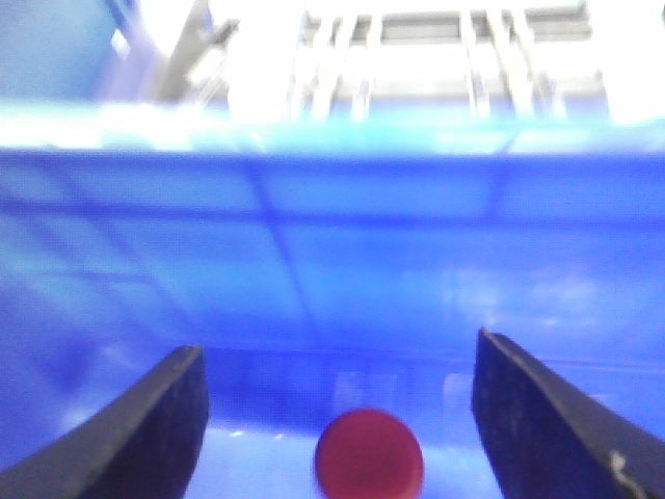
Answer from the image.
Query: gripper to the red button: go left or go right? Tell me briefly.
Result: Should be right.
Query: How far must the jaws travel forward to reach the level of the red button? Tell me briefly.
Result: 4.9 cm more.
